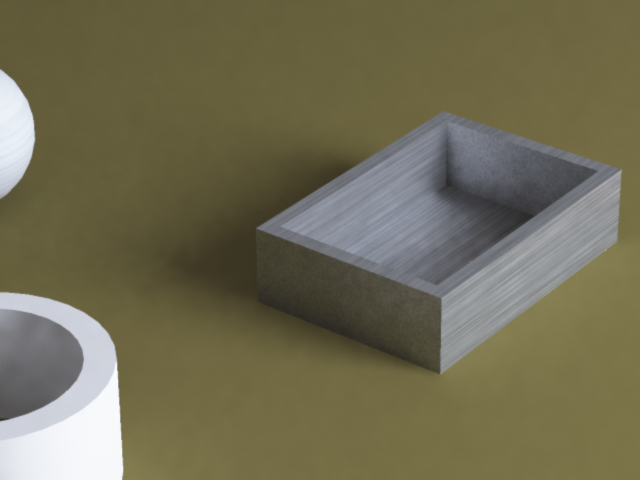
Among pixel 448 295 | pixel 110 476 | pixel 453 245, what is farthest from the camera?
pixel 453 245

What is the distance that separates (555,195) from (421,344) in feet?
0.40

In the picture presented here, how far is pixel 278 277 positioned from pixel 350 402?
0.242 feet

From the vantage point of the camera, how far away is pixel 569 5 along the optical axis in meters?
1.23

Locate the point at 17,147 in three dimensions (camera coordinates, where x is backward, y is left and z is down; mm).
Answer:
(-1022, 127, -39)

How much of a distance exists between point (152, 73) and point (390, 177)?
0.19 meters

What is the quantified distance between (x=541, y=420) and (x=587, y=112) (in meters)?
0.26

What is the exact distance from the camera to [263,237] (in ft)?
3.16

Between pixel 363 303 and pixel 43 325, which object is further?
pixel 363 303

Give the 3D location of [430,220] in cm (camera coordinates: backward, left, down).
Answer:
(-103.2, -4.7, -0.8)

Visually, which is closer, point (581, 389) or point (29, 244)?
point (581, 389)

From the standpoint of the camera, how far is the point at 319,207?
0.98 metres

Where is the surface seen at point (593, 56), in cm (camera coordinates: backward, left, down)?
(-117.8, -13.2, -8.9)

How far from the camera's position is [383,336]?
94.4 centimetres

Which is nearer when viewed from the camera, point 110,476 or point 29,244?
point 110,476

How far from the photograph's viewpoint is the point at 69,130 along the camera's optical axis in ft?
3.65

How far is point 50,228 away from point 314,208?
0.12 m

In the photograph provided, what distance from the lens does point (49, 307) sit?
0.89 meters

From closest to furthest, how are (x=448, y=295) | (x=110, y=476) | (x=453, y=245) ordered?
1. (x=110, y=476)
2. (x=448, y=295)
3. (x=453, y=245)

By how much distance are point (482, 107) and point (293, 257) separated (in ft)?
0.67

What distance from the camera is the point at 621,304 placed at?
97.7 cm

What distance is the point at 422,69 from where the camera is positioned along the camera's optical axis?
1.17 m

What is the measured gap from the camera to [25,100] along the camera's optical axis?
1.04m
